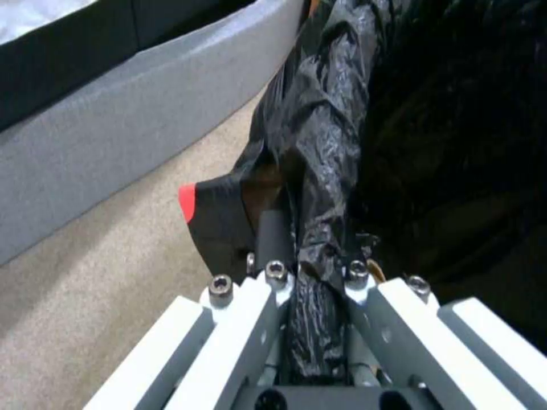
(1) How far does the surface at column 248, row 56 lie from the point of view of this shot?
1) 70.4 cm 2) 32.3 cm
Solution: 1
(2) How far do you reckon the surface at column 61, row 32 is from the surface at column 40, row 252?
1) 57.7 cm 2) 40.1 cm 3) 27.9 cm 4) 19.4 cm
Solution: 3
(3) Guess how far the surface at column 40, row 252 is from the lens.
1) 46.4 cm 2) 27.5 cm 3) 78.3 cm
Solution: 1
